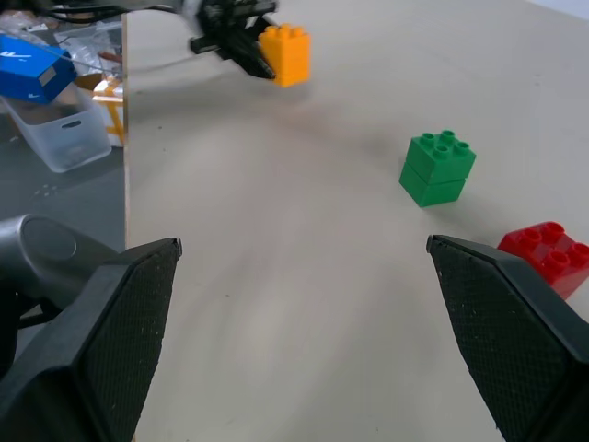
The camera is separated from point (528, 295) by 6.6 cm.
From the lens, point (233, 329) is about 18.1 cm away.
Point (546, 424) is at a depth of 6.0 cm.
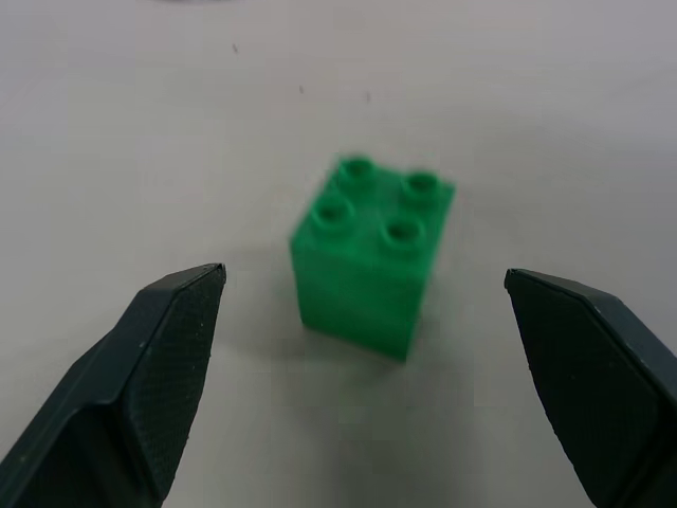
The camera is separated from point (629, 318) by 6.8 cm.
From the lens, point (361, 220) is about 10.4 cm away.
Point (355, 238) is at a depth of 10.0 cm.
